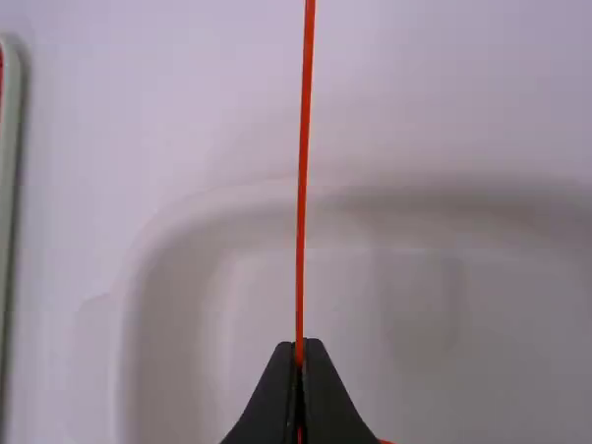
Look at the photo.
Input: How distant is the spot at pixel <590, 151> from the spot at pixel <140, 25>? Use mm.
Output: Close to 231 mm.
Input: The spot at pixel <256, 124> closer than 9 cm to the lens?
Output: No.
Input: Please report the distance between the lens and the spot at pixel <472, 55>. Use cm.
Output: I'd say 15.4 cm.
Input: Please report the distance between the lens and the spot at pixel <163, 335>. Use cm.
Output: Roughly 16.4 cm from the viewpoint.
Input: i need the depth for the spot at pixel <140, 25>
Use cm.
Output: That's 22.1 cm.
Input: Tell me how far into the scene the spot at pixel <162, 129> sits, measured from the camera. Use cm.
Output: Roughly 20.8 cm.
